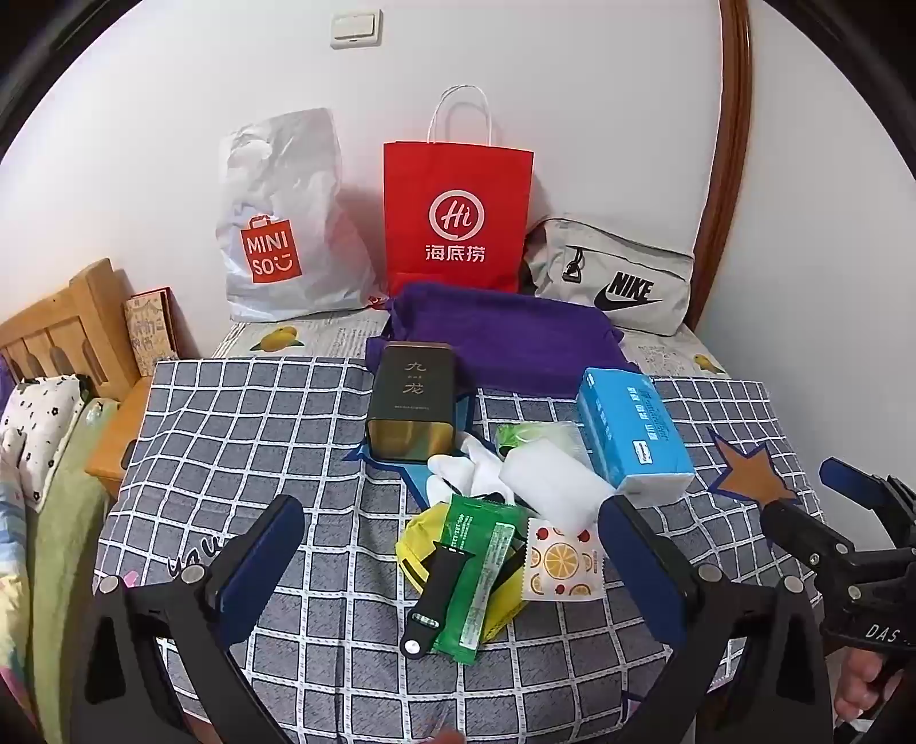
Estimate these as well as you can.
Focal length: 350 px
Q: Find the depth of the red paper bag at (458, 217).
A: Maybe 50.1 cm.
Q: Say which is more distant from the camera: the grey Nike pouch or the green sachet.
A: The grey Nike pouch is farther.
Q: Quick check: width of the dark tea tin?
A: Around 7.9 cm across.
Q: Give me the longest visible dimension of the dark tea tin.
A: My estimate is 13.1 cm.
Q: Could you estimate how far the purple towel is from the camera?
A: The depth is 51.7 cm.
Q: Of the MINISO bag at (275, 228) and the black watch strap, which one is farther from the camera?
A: Probably the MINISO bag.
